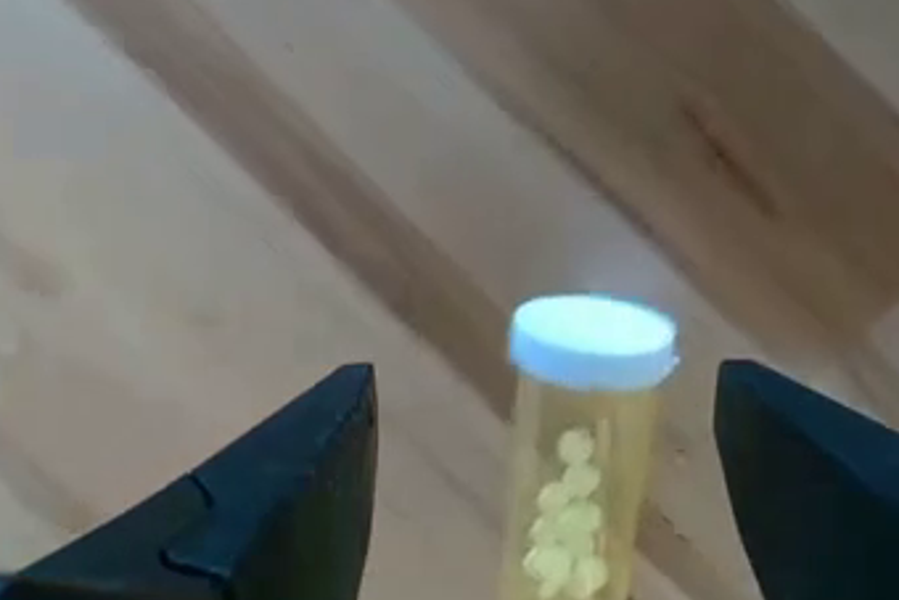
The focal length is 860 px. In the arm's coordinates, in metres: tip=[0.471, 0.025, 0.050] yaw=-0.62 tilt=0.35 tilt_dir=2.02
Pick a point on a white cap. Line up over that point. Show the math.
White cap: pixel (593, 334)
Spot straight below the gripper: (614, 312)
Error right in the image: about -0.003 m
Error up in the image: about -0.003 m
Image right, in the arm's axes = (cos(yaw), sin(yaw)) = (cos(-0.62), sin(-0.62)) = (0.814, -0.581)
Image up, in the arm's axes = (-sin(yaw), cos(yaw)) = (0.581, 0.814)
Move = error right * image right + error up * image up = -0.003 * (0.814, -0.581) + (-0.003) * (0.581, 0.814) = (-0.004, -0.001) m
New position = tip + move = (0.471, 0.025) + (-0.004, -0.001) = (0.467, 0.024) m
Distance to move = sqrt((-0.004)^2 + (-0.001)^2) = 0.004 m
Lined up to begin with (within 0.02 m)? 0.004 < 0.02, so yes
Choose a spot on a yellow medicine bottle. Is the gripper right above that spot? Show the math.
Yellow medicine bottle: pixel (569, 514)
Spot straight below the gripper: (614, 312)
Error right in the image: about -0.007 m
Error up in the image: about -0.040 m
Image right, in the arm's axes = (cos(yaw), sin(yaw)) = (cos(-0.62), sin(-0.62)) = (0.814, -0.581)
Image up, in the arm's axes = (-sin(yaw), cos(yaw)) = (0.581, 0.814)
Move = error right * image right + error up * image up = -0.007 * (0.814, -0.581) + (-0.040) * (0.581, 0.814) = (-0.029, -0.028) m
New position = tip + move = (0.471, 0.025) + (-0.029, -0.028) = (0.442, -0.003) m
Distance to move = sqrt((-0.029)^2 + (-0.028)^2) = 0.040 m
Lined up (within 0.02 m)? 0.040 >= 0.02, so no
